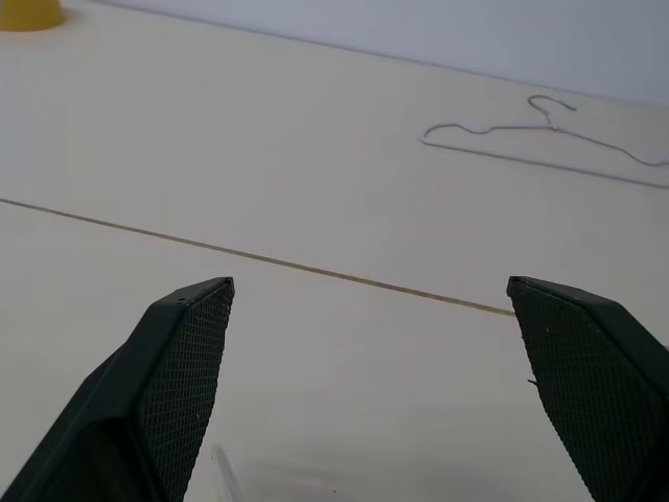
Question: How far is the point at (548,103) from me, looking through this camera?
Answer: About 0.513 m from the camera.

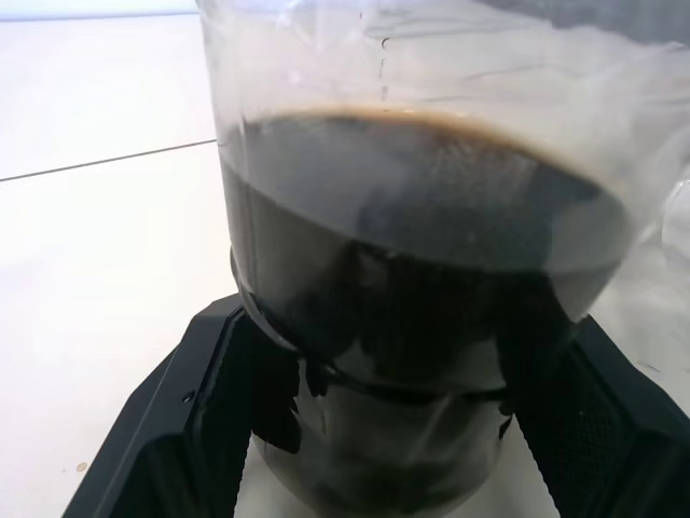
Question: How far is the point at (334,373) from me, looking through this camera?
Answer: About 0.064 m from the camera.

